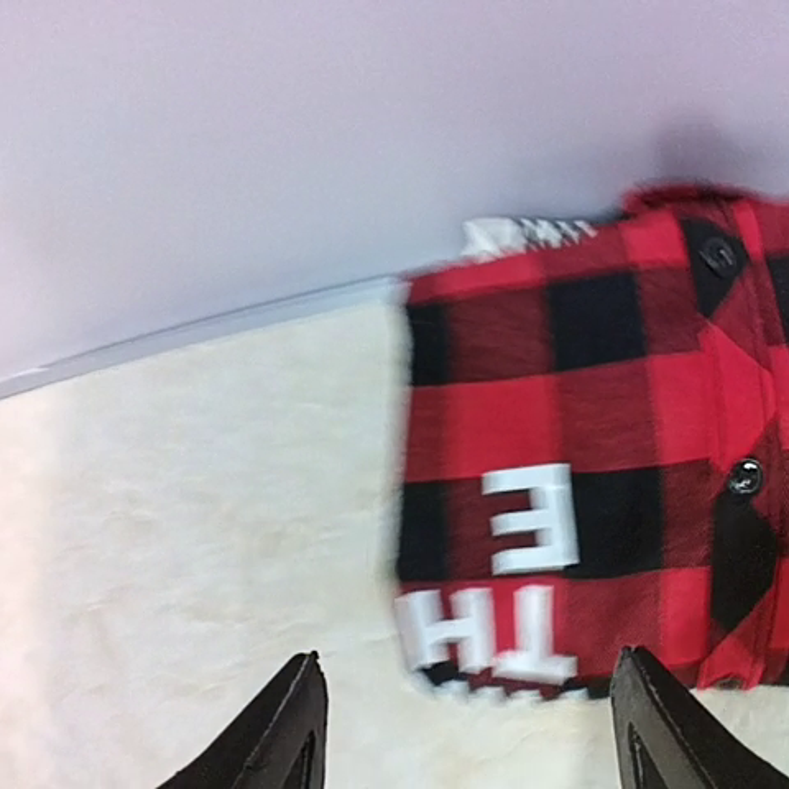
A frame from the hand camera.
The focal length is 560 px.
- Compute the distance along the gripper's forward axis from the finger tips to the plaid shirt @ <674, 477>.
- 8.7 centimetres.
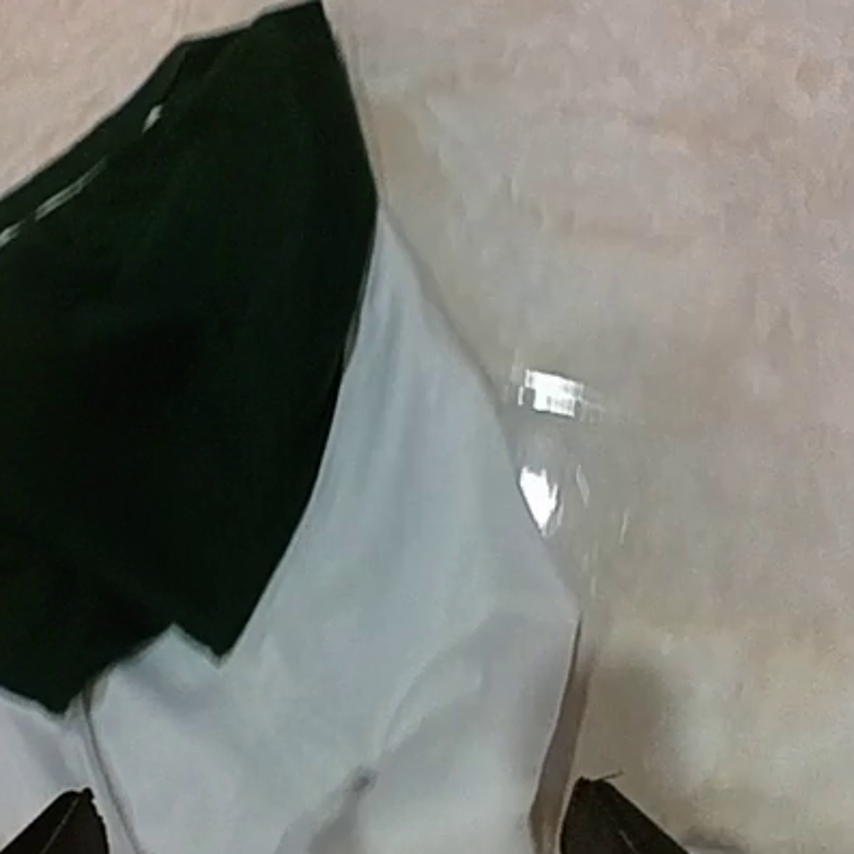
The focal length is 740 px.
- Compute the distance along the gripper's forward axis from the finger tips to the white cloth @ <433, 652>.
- 11.4 centimetres.
